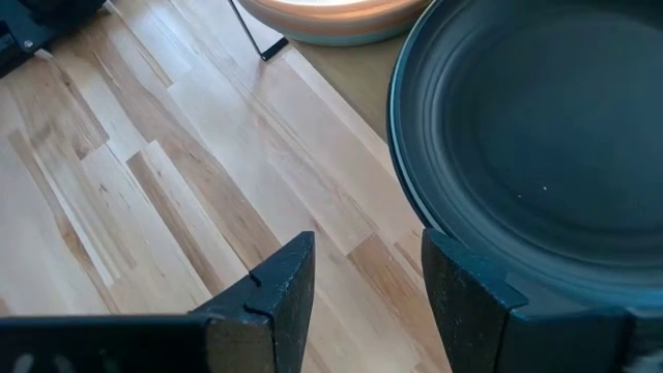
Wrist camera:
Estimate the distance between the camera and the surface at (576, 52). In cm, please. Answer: roughly 17.4 cm
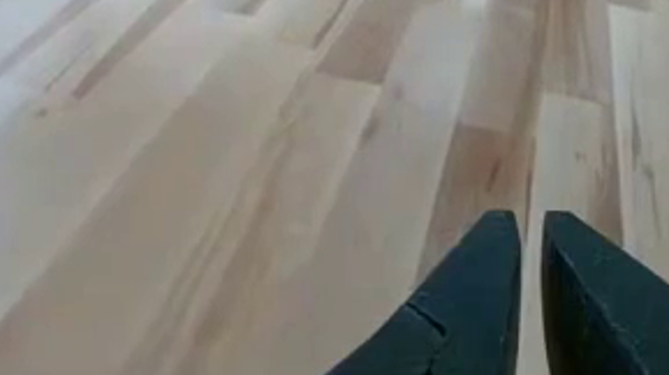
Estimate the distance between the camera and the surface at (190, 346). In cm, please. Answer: roughly 28.1 cm
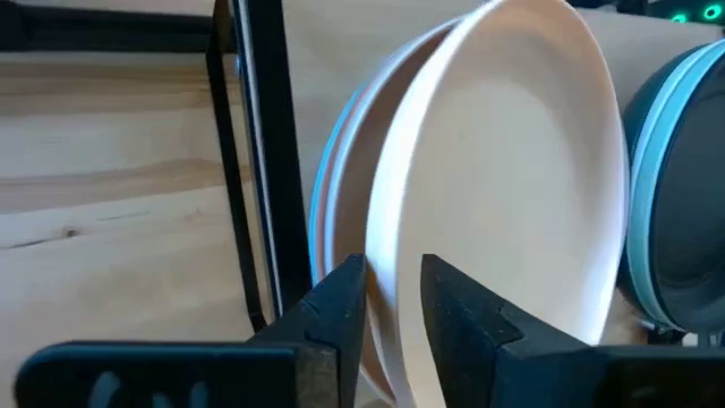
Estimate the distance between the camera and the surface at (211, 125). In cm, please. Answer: roughly 26.6 cm
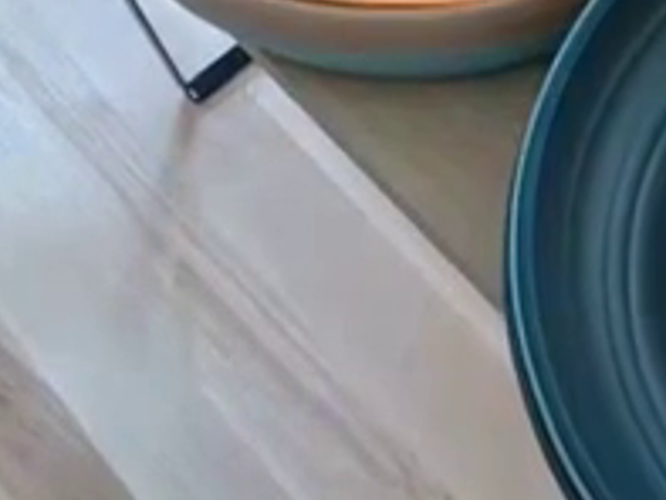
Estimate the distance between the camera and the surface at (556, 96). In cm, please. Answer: roughly 21.7 cm
